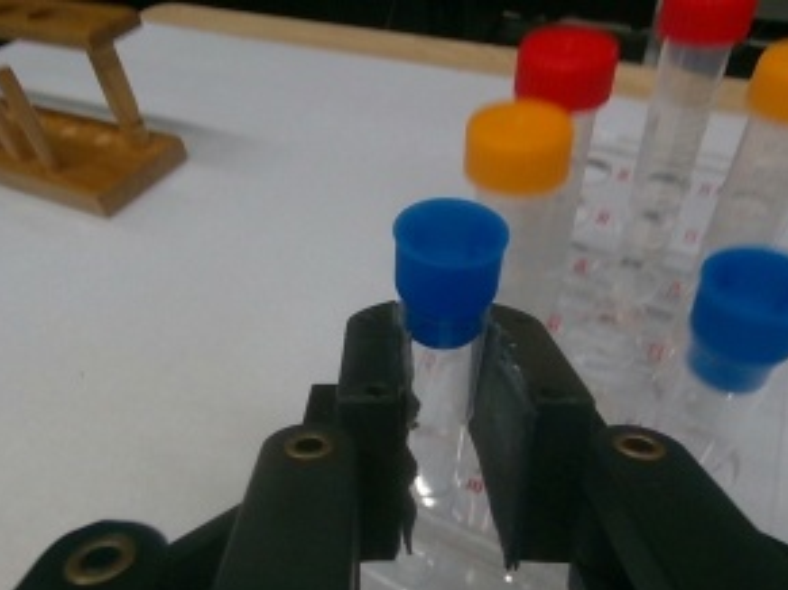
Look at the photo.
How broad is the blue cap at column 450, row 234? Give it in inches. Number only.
0.5
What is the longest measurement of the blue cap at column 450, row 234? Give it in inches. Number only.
0.8
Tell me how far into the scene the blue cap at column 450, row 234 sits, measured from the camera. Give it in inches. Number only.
2.9
